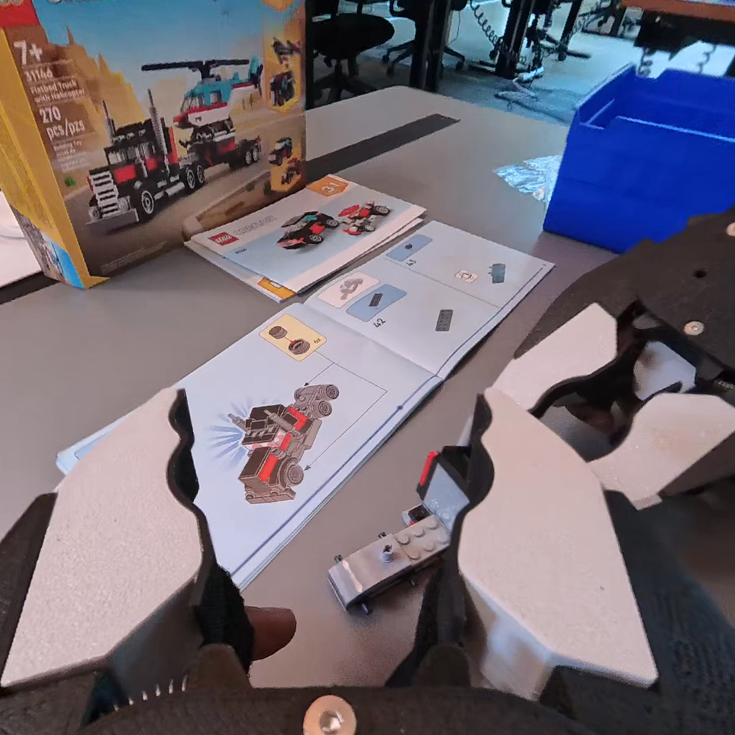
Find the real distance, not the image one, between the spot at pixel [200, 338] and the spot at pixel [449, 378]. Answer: Best guess: 17.5 centimetres.
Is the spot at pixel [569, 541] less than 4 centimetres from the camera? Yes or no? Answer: no
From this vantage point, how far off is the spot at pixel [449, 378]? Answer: It's 30.4 centimetres away.
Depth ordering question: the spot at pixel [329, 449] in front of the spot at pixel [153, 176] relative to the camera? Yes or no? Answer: yes
